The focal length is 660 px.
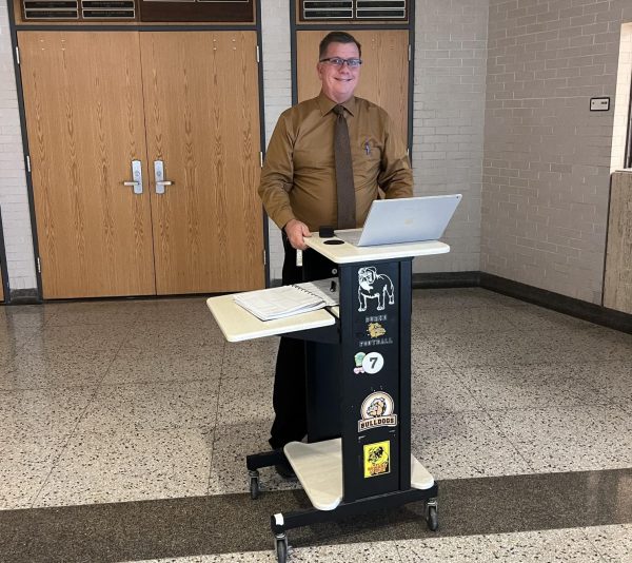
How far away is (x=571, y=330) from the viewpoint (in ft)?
15.7

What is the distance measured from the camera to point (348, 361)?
2.21 m

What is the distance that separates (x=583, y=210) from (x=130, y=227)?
3.72 m

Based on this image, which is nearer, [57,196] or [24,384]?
[24,384]

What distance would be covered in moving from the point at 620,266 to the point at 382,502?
3168 millimetres

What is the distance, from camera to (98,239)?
5789mm

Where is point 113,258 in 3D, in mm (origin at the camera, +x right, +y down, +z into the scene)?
(-1780, -199, 5836)

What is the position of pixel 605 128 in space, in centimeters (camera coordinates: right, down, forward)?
(206, -109, 473)

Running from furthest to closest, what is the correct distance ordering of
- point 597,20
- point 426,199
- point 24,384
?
1. point 597,20
2. point 24,384
3. point 426,199

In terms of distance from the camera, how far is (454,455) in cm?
300

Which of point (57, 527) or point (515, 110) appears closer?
point (57, 527)

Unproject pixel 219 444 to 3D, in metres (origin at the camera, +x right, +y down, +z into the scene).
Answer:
(-0.46, 0.77, 3.15)

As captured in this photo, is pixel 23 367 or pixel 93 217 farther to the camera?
pixel 93 217

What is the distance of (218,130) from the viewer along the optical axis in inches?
224

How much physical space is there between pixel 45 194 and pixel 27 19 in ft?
4.62

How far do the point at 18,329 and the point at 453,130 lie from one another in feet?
13.1

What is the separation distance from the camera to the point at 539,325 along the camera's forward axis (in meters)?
4.93

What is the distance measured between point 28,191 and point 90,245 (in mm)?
670

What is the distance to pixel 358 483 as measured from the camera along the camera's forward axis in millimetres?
2326

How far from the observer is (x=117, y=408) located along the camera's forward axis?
3.59 metres

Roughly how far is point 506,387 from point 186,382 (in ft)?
6.07

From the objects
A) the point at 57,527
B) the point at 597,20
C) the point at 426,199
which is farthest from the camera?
the point at 597,20

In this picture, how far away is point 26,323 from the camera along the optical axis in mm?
5262
